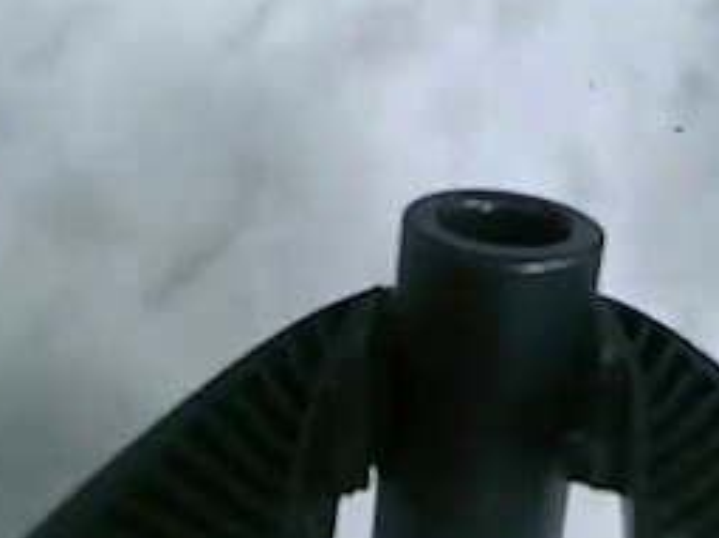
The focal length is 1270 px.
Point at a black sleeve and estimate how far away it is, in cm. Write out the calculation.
Position in the image: (492, 401)
Edges: (374, 391), (593, 411)
Size in the image = sqrt((593 - 374)^2 + (411 - 391)^2) = 220 px
Physical size ≈ 2.1 cm
Depth = focal length * physical size / size in the image = 1270 * 2.1 / 220 = 12.1 cm
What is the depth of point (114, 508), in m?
0.10
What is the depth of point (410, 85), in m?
0.17
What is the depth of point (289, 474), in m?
0.10
